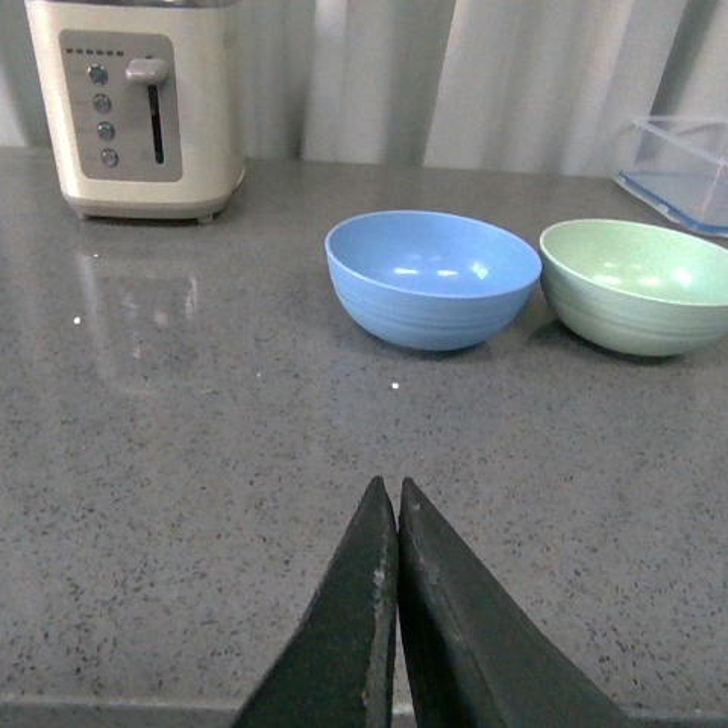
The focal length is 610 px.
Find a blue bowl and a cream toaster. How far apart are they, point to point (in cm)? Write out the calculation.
Blue bowl: at (433, 279), depth ≈ 43.5 cm
Cream toaster: at (140, 106), depth ≈ 47.4 cm
Offset across the image ≈ 26.5 cm
Depth offset = 47.4 - 43.5 = 3.9 cm
Straight-line distance = √(offset across the image² + depth offset²) = √(26.5² + 3.9²) = 26.8 cm
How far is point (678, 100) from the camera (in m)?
0.73
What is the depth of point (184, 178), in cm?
50.9
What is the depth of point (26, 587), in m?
0.23
